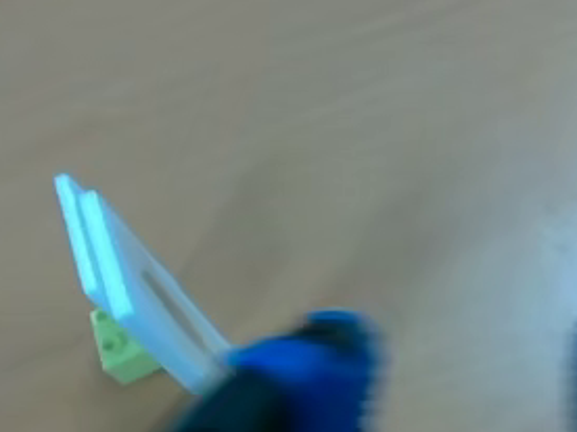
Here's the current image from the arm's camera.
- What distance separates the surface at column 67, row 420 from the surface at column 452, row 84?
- 24.2 cm
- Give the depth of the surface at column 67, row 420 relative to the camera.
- 37.3 cm
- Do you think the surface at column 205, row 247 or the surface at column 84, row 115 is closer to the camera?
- the surface at column 205, row 247
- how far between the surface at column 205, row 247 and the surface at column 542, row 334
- 16.4 cm
